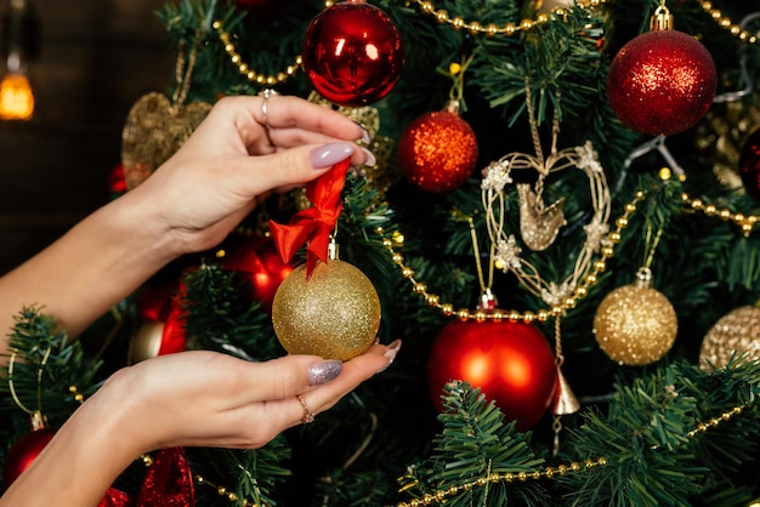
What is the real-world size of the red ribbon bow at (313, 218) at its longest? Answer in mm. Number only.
71
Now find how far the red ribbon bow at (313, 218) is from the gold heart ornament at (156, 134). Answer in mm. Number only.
259
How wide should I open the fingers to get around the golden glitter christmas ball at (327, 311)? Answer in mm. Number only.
62
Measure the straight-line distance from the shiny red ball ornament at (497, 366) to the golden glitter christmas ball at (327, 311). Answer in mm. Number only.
132
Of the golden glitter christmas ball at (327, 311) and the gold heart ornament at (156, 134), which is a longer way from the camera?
gold heart ornament
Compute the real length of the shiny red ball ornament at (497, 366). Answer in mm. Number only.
82
